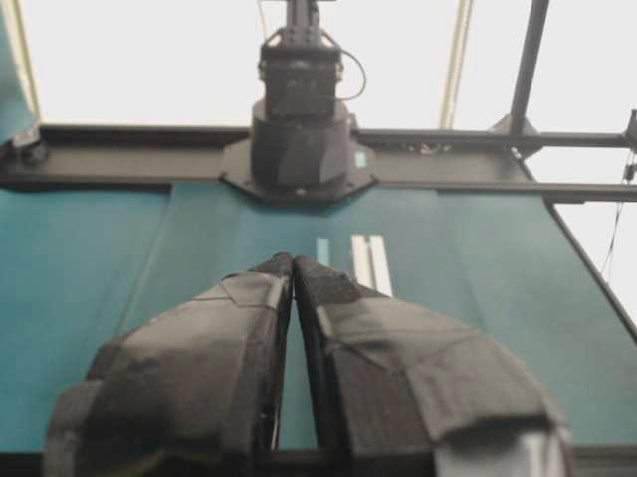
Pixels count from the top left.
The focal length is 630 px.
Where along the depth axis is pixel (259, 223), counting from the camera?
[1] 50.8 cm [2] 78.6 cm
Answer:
2
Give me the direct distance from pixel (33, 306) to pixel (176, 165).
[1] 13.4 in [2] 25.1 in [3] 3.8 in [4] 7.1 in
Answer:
1
